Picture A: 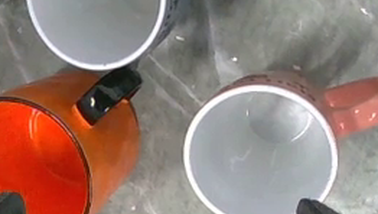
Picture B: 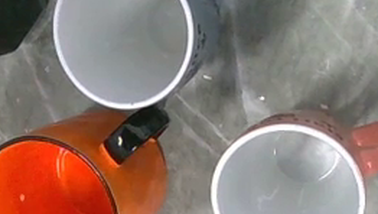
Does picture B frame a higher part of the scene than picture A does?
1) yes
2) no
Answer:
1)
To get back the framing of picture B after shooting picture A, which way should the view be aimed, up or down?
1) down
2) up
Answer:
2)
